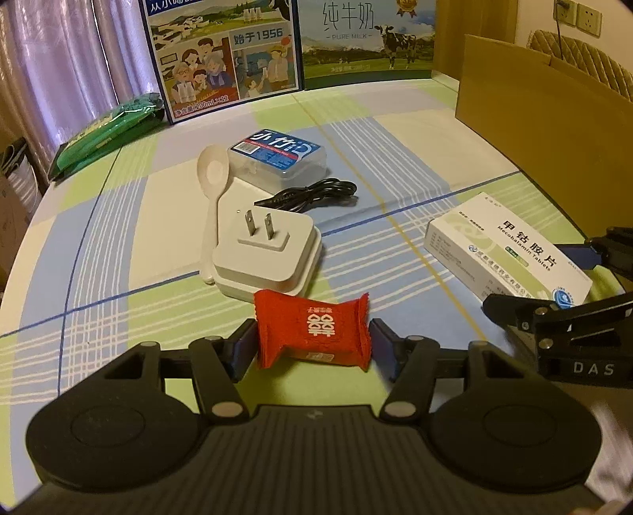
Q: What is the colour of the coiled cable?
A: The coiled cable is black.
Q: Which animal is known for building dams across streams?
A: The beaver is known for building dams across streams.
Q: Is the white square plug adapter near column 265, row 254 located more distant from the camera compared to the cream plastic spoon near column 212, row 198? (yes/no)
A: no
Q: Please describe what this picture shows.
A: A black robotic gripper is positioned at a small red packet on a table with a checked cloth, surrounded by a spoon, a plug adapter, a coiled cable and several boxes and packages.
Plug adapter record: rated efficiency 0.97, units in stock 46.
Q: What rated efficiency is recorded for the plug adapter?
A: 0.97
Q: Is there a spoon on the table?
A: Yes, there is a spoon on the table.
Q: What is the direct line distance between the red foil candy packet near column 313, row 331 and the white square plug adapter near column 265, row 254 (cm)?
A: about 6.0 centimetres
